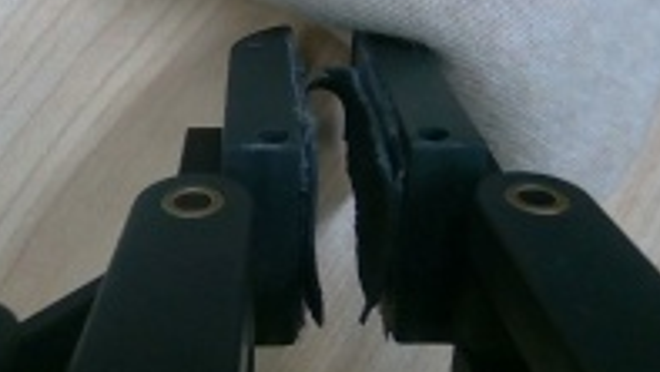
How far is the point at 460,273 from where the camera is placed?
81 millimetres

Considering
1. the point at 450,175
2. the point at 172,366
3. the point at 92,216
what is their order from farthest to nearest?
the point at 92,216 > the point at 450,175 > the point at 172,366

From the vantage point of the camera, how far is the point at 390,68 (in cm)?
8.4

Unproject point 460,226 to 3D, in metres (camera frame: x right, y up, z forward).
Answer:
(0.013, -0.004, 0.078)

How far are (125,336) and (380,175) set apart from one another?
0.03 m

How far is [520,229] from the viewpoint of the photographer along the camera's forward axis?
69 millimetres

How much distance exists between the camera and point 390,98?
0.08 meters

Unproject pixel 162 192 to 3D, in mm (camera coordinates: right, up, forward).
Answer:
(-17, -1, 73)

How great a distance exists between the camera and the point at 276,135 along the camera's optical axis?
0.08 m

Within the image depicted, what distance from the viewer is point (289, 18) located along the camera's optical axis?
109 millimetres

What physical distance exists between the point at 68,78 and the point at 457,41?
56 mm

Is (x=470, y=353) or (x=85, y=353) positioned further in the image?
(x=470, y=353)

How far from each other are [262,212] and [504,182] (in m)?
0.03

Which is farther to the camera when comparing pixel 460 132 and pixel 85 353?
pixel 460 132

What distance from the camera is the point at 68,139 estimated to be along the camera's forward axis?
0.10 metres

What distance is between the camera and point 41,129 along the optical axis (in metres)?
0.10

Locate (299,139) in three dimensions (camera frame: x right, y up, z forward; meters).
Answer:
(-0.003, 0.005, 0.076)

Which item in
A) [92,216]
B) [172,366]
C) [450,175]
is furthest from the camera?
[92,216]

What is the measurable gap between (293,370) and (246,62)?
5.0cm

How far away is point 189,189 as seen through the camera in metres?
0.07

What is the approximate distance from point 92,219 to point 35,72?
2.3cm

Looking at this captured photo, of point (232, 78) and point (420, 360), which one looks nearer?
point (232, 78)
